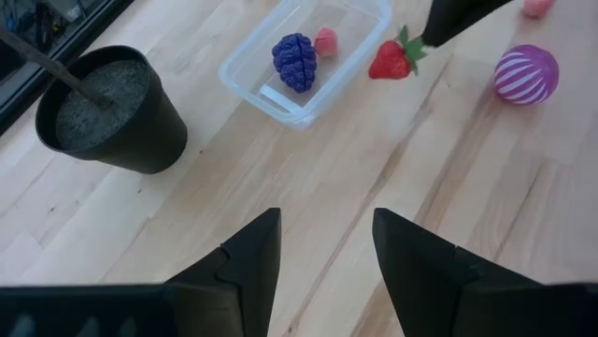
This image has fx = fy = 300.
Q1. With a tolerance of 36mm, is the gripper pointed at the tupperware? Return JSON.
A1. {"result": false}

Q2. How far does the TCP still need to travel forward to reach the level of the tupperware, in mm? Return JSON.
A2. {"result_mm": 246}

